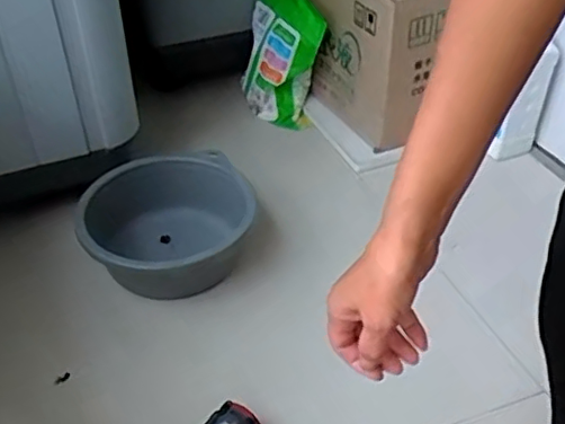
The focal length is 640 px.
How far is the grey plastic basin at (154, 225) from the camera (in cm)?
103.7
